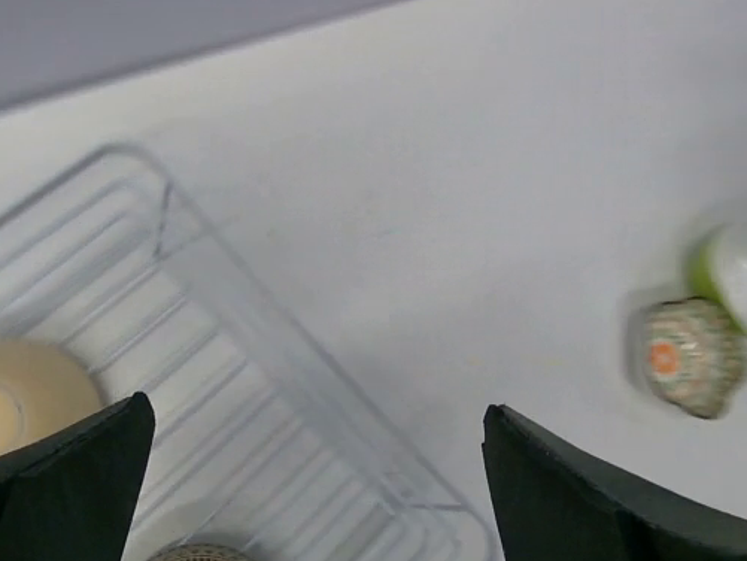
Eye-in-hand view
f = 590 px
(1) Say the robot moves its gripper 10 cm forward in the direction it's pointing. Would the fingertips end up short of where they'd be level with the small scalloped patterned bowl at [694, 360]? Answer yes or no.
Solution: yes
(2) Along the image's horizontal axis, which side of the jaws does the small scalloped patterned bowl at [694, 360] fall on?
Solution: right
